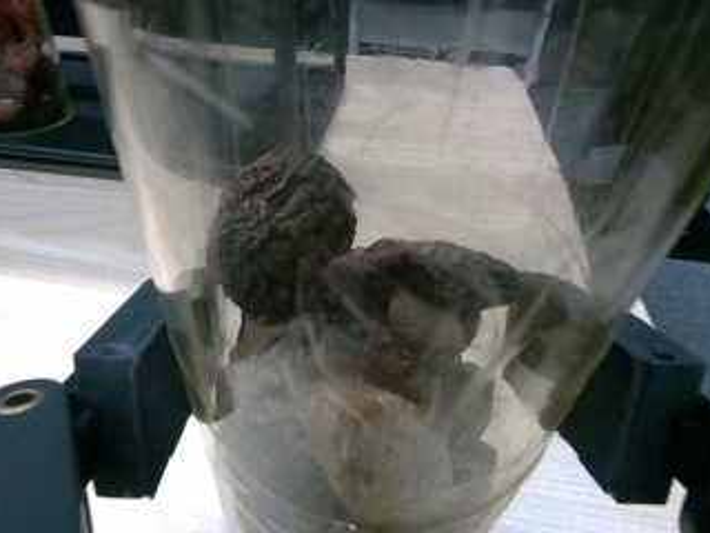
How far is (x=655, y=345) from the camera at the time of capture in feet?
0.244

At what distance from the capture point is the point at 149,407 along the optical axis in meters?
0.069

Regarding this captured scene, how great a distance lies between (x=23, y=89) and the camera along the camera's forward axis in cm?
29.3

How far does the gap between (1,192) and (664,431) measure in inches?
12.86

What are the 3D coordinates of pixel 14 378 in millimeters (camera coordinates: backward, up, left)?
(-172, -42, 129)

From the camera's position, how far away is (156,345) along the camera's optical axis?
0.234ft

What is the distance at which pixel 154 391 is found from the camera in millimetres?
71

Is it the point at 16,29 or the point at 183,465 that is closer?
the point at 183,465

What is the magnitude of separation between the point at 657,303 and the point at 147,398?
1238mm

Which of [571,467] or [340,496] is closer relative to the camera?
[340,496]

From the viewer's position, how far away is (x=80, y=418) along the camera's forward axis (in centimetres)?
6.3

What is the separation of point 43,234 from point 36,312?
0.061m

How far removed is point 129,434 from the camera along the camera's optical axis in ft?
0.218

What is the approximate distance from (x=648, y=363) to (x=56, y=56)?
37.3cm

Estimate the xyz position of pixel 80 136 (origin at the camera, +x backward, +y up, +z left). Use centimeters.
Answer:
(-30.5, 8.6, 18.2)

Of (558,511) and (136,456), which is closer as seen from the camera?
(136,456)

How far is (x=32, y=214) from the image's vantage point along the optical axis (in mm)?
253
